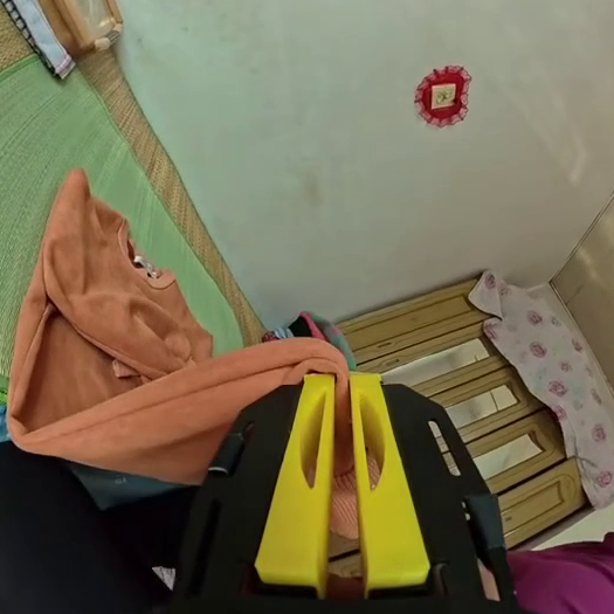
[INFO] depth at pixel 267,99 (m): 1.37
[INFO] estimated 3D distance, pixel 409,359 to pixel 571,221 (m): 2.21
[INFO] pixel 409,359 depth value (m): 2.66
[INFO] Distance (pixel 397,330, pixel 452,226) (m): 1.01
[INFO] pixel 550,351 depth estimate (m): 2.35
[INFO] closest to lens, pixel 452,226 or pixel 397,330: pixel 452,226
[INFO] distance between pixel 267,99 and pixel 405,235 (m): 1.38
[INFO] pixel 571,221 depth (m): 2.59
